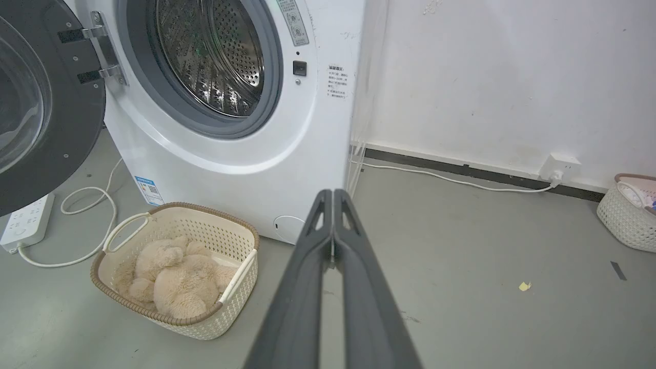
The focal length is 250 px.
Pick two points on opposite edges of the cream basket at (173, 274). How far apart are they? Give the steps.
True span: about 25.4 cm
Endpoints: (149, 319), (209, 208)
Span in pixels = sqrt((209 - 149)^2 + (319 - 208)^2) = 126 px
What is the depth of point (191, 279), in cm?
50.4
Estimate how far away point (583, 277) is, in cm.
65.4
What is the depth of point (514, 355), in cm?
51.2
